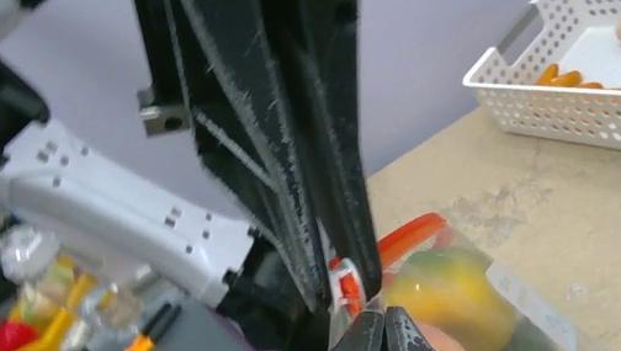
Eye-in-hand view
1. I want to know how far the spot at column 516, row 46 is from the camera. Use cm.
approximately 60.1 centimeters
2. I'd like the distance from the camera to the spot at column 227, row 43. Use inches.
approximately 5.8 inches
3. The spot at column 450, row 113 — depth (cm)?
approximately 72.7 centimeters
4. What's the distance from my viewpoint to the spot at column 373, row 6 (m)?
approximately 0.655 meters
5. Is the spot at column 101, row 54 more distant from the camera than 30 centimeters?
yes
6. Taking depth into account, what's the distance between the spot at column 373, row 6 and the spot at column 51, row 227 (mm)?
approximately 424 millimeters
